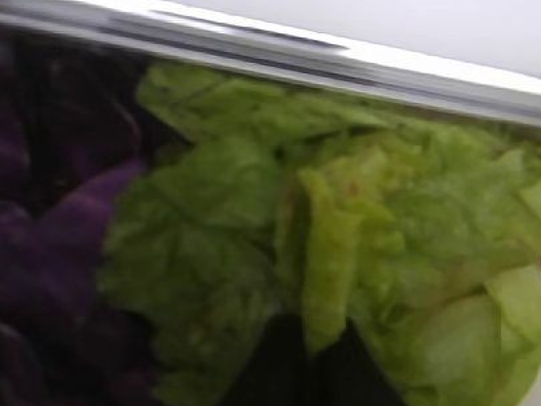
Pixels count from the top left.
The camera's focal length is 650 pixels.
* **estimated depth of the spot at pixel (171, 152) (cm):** 12.0
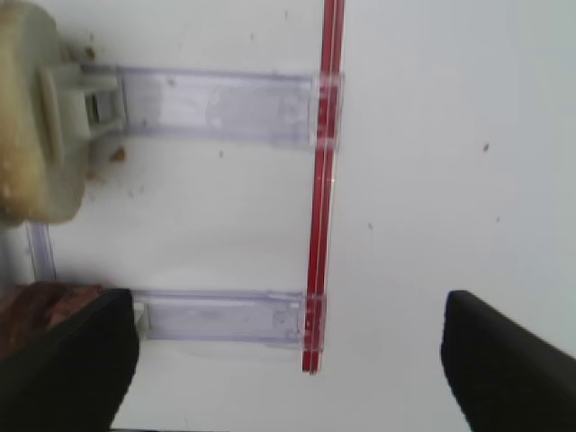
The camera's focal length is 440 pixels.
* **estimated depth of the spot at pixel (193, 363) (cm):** 29.2
